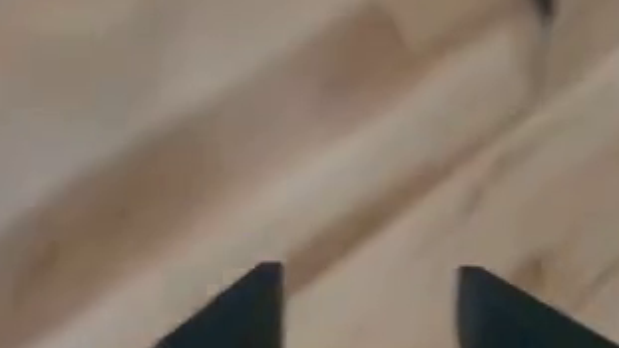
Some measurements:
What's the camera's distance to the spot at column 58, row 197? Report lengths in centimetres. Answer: 24.2 centimetres
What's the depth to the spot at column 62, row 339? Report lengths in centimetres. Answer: 24.1 centimetres
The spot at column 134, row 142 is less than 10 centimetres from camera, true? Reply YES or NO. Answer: NO
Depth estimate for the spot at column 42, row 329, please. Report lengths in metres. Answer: 0.239 metres
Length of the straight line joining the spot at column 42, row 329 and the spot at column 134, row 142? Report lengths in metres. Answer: 0.077 metres
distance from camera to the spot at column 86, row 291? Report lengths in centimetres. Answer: 24.4 centimetres
